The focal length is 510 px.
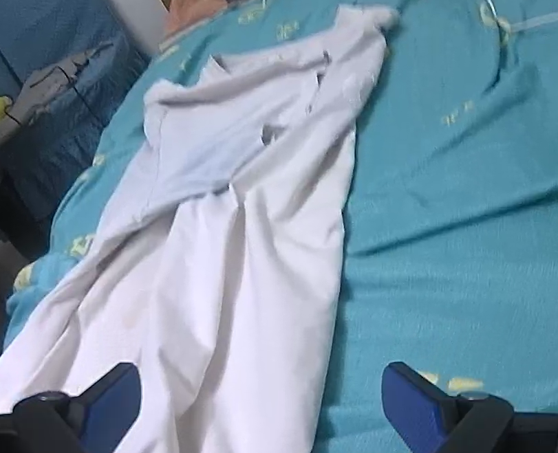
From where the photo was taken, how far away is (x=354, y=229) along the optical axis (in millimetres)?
342

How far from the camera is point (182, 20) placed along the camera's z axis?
1025mm

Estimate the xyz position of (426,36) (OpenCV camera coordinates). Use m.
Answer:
(0.168, -0.218, 0.539)

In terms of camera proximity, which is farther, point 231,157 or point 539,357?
point 231,157

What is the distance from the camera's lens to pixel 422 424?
4.09 inches

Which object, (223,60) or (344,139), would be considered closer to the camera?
(344,139)

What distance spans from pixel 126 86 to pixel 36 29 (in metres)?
0.43

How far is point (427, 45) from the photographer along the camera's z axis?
522 millimetres

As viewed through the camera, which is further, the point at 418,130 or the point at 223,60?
the point at 223,60

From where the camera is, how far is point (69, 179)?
119.9cm

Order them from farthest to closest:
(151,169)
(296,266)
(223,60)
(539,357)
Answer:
(223,60) > (151,169) > (296,266) > (539,357)

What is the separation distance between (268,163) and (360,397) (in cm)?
21.4

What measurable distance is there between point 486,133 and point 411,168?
7.2 cm

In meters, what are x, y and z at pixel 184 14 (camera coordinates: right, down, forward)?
(-0.201, -0.460, 1.029)

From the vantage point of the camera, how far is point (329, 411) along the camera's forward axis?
25.2 cm

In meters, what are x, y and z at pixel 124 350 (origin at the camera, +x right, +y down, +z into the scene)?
(-0.114, 0.091, 0.357)

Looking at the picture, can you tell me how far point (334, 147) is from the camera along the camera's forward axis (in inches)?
16.56

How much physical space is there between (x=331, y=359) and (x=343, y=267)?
0.211 ft

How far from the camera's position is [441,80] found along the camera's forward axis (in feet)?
1.50

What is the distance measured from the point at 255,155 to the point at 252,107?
10.6cm

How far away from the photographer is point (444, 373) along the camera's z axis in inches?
9.74

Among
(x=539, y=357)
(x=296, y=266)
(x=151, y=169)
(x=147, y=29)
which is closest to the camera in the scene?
(x=539, y=357)

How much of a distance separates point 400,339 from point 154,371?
0.14 meters
